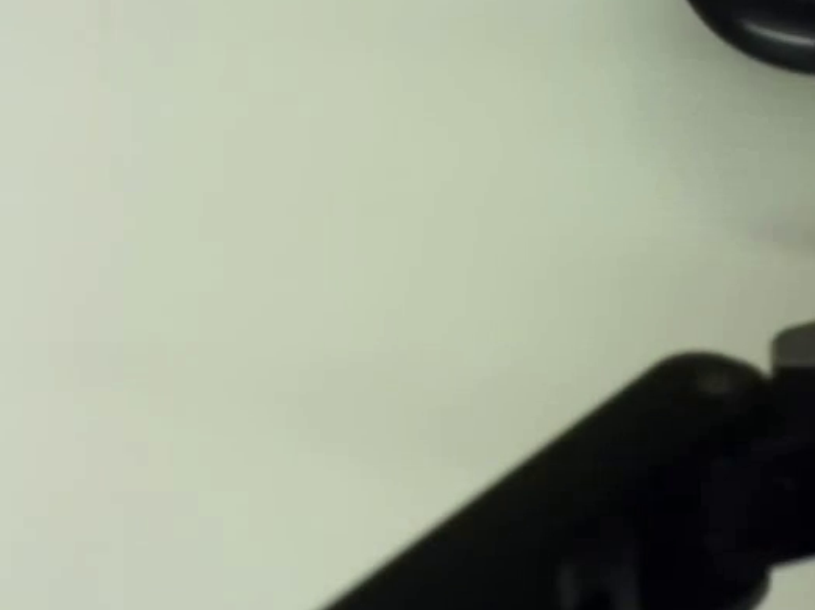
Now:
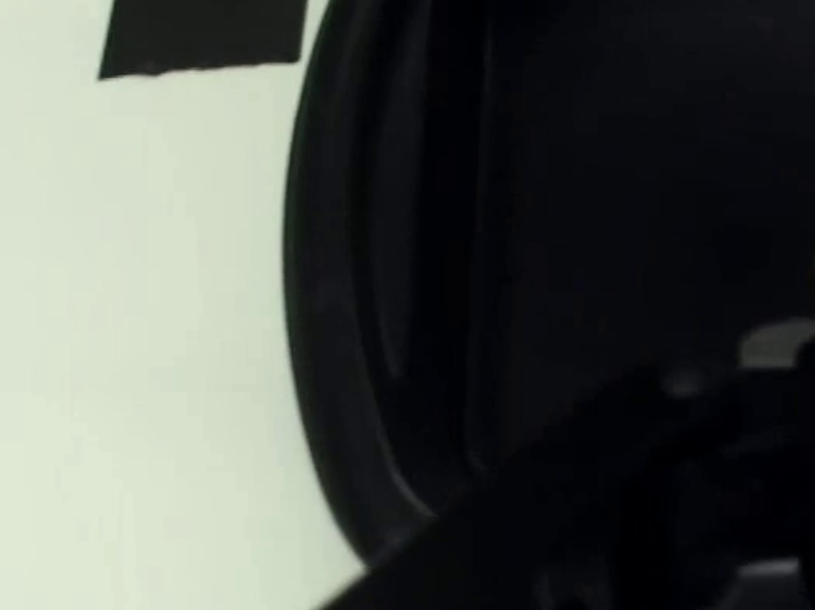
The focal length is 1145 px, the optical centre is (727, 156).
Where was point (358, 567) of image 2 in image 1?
[668, 88]
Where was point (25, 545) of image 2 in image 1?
[372, 53]
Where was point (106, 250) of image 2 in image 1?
out of view
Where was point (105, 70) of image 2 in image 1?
out of view
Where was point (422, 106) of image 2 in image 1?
out of view
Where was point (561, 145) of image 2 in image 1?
out of view
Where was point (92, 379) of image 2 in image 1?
out of view
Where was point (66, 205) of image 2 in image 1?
out of view
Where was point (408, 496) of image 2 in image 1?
out of view
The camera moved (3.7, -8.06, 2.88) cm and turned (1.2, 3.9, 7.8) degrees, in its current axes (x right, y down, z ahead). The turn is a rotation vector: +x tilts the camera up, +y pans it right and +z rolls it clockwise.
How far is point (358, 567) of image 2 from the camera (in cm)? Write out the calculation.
Match in image 1: (668, 88)
Lens distortion: small
Corrected for the turn = (668, 88) rotated by (-1.2, -3.9, -7.8) degrees = (583, 126)
Disparity in y = 126 - 567 = -441 px
Pixels from centre = 126 - 156 = -30 px
Depth = (focal length * move down - pixels from centre * move ahead) / disparity = (1145 * (-8.06) - (-30) * 2.88) / (-441) = (-9228.7 - (-86.4)) / (-441) = -9142.3 / (-441) = 20.7 cm
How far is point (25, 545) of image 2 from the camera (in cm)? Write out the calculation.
Match in image 1: (372, 53)
Lens distortion: small
Corrected for the turn = (372, 53) rotated by (-1.2, -3.9, -7.8) degrees = (276, 130)
Disparity in y = 130 - 545 = -415 px
Pixels from centre = 130 - 156 = -26 px
Depth = (focal length * move down - pixels from centre * move ahead) / disparity = (1145 * (-8.06) - (-26) * 2.88) / (-415) = (-9228.7 - (-74.88)) / (-415) = -9153.82 / (-415) = 22.1 cm
